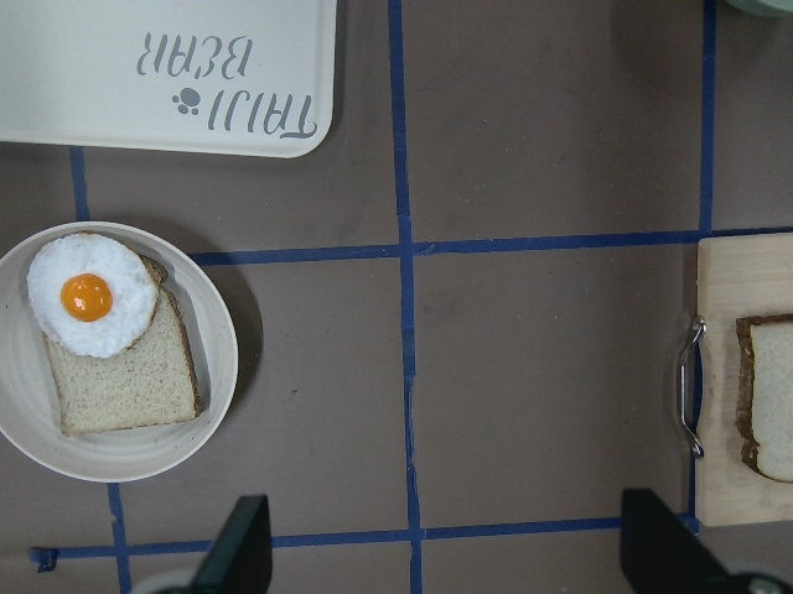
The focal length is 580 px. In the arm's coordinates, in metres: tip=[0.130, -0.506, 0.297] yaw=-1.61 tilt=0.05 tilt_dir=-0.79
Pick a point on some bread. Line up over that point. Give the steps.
Bread: pixel (763, 421)
Where the gripper would land: (403, 340)
Offset right in the image: about 0.279 m
Offset up in the image: about -0.066 m
Image right, in the arm's axes = (cos(yaw), sin(yaw)) = (cos(-1.61), sin(-1.61)) = (-0.039, -0.999)
Image up, in the arm's axes = (-sin(yaw), cos(yaw)) = (0.999, -0.039)
Move = offset right * image right + offset up * image up = 0.279 * (-0.039, -0.999) + (-0.066) * (0.999, -0.039) = (-0.077, -0.276) m
New position = tip + move = (0.130, -0.506) + (-0.077, -0.276) = (0.053, -0.782) m
Length of the move = sqrt((-0.077)^2 + (-0.276)^2) = 0.287 m
Lined up already (within 0.02 m)? 0.287 >= 0.02, so no
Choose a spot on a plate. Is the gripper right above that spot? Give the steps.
Plate: pixel (114, 457)
Where the gripper would land: (403, 340)
Offset right in the image: about -0.230 m
Offset up in the image: about -0.087 m
Image right, in the arm's axes = (cos(yaw), sin(yaw)) = (cos(-1.61), sin(-1.61)) = (-0.039, -0.999)
Image up, in the arm's axes = (-sin(yaw), cos(yaw)) = (0.999, -0.039)
Move = offset right * image right + offset up * image up = -0.230 * (-0.039, -0.999) + (-0.087) * (0.999, -0.039) = (-0.078, 0.233) m
New position = tip + move = (0.130, -0.506) + (-0.078, 0.233) = (0.052, -0.273) m
Length of the move = sqrt((-0.078)^2 + 0.233^2) = 0.246 m
Lined up (within 0.02 m)? 0.246 >= 0.02, so no
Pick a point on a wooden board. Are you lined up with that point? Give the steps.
Wooden board: pixel (745, 277)
Where the gripper would land: (403, 340)
Offset right in the image: about 0.264 m
Offset up in the image: about 0.046 m
Image right, in the arm's axes = (cos(yaw), sin(yaw)) = (cos(-1.61), sin(-1.61)) = (-0.039, -0.999)
Image up, in the arm's axes = (-sin(yaw), cos(yaw)) = (0.999, -0.039)
Move = offset right * image right + offset up * image up = 0.264 * (-0.039, -0.999) + 0.046 * (0.999, -0.039) = (0.036, -0.266) m
New position = tip + move = (0.130, -0.506) + (0.036, -0.266) = (0.166, -0.772) m
Length of the move = sqrt(0.036^2 + (-0.266)^2) = 0.268 m
Lined up (within 0.02 m)? 0.268 >= 0.02, so no
